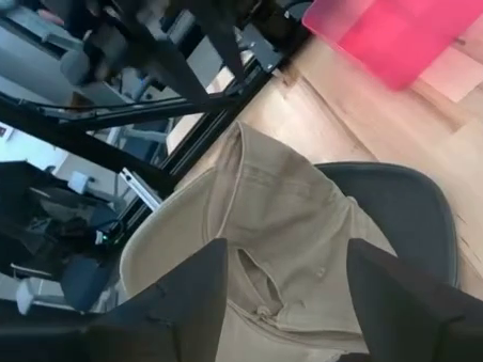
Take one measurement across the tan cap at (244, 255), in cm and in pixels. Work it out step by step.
Physical size ≈ 16.7 cm
Opposite edges: (174, 192), (350, 352)
Size in the image = sqrt((350 - 174)^2 + (352 - 192)^2) = 238 px
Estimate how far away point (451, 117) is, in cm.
34.3
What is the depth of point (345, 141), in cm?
43.0
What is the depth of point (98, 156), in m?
0.62
